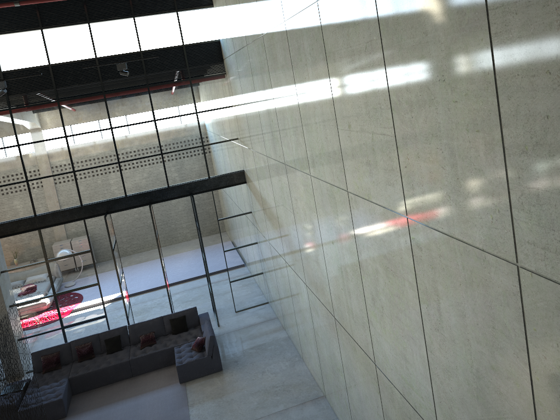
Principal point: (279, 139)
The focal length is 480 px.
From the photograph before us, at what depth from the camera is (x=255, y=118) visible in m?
10.3

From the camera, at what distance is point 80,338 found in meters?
11.4

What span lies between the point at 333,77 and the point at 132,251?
16935 mm

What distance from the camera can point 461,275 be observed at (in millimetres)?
3797

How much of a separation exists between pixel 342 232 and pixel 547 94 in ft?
13.2

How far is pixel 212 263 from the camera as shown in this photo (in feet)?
56.2

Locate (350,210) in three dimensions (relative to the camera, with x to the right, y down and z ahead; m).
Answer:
(0.86, 0.86, 5.88)

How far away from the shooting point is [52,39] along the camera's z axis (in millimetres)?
11585

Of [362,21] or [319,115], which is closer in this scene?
[362,21]

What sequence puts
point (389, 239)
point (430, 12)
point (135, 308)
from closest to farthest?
point (430, 12)
point (389, 239)
point (135, 308)

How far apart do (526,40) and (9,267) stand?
1257 cm

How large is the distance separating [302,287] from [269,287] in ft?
12.8

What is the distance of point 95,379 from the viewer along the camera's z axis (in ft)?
35.1

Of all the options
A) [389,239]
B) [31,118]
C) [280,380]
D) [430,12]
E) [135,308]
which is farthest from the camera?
[135,308]

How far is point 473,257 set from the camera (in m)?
3.59

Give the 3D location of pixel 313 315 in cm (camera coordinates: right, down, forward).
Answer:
(61, 319, 872)

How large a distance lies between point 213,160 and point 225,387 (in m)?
5.44

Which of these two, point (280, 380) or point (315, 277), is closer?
point (315, 277)

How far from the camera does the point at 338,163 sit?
235 inches

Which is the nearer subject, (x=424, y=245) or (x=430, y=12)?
(x=430, y=12)

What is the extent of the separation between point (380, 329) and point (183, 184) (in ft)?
25.7

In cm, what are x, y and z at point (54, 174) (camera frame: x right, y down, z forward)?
(-553, 86, 1179)

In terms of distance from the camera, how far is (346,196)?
19.4 ft
